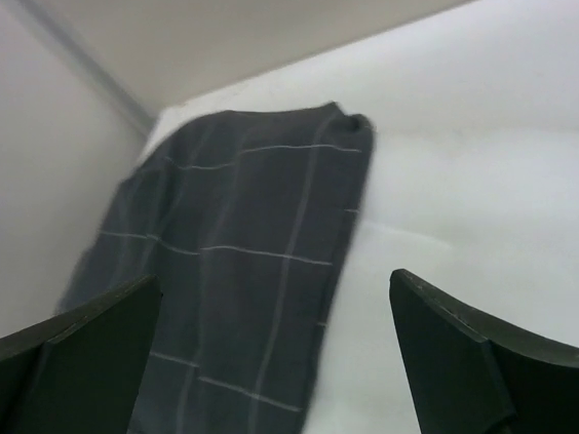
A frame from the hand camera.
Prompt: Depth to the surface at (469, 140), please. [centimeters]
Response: 39.8cm.

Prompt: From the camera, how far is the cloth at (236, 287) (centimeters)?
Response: 32.7cm.

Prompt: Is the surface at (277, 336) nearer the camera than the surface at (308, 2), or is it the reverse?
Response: The surface at (277, 336).

